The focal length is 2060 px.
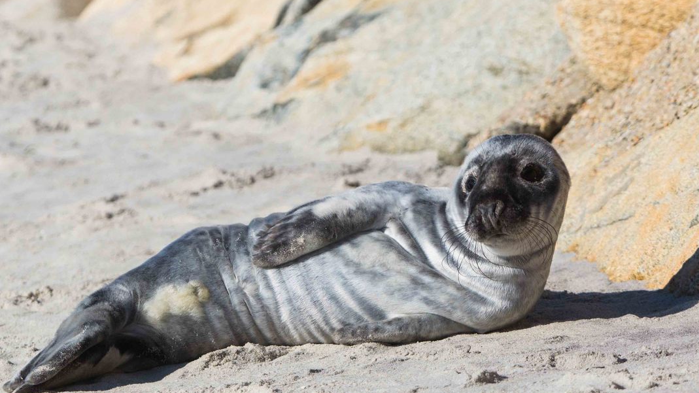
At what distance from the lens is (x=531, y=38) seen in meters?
14.0

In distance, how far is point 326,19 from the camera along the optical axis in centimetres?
1774

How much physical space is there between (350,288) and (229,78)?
12401 millimetres

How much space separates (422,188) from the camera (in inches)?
326

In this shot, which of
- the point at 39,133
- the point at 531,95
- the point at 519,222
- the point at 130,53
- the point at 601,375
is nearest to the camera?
the point at 601,375

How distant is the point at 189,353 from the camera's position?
764 centimetres

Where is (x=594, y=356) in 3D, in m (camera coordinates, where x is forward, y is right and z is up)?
(6.31, 0.75, -0.49)

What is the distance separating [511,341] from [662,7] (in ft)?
16.0

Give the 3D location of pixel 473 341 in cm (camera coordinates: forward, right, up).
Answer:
(724, 43, -51)

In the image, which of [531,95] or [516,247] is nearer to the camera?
[516,247]

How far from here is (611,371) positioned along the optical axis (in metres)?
5.92

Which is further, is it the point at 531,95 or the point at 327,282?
the point at 531,95

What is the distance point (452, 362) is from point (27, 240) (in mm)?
5409

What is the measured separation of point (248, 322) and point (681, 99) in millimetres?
3291

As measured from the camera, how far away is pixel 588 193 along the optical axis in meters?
10.2

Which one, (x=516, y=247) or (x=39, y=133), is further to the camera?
(x=39, y=133)

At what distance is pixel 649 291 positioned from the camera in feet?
27.3

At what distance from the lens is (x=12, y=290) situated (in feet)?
31.9

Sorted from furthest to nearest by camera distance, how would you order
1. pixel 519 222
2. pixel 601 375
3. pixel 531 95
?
pixel 531 95 > pixel 519 222 > pixel 601 375

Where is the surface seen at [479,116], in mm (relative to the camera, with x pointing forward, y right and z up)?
(13494, 852, 522)

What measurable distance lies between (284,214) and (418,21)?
831cm

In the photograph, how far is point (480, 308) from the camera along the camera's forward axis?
752 centimetres

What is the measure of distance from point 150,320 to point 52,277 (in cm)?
256
